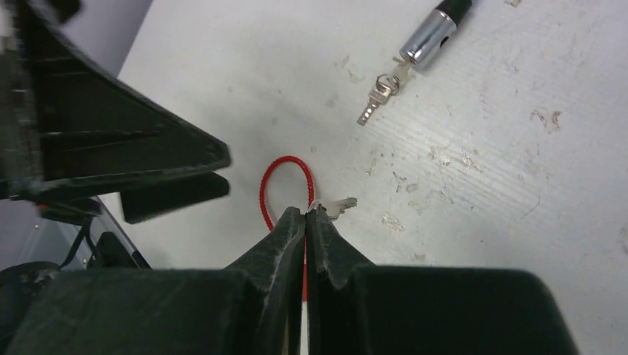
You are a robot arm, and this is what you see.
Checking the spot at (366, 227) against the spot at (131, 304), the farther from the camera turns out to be the spot at (366, 227).
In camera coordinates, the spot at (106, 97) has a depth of one hundred fifty-three millimetres.
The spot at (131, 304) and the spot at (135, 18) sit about five hundred ninety-four millimetres from each other.
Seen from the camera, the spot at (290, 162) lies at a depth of three hundred twenty-one millimetres.
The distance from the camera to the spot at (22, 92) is one hundred thirty-two millimetres.
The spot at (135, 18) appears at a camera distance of four hundred ninety-nine millimetres.
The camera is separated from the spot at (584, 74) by two hundred sixteen millimetres.
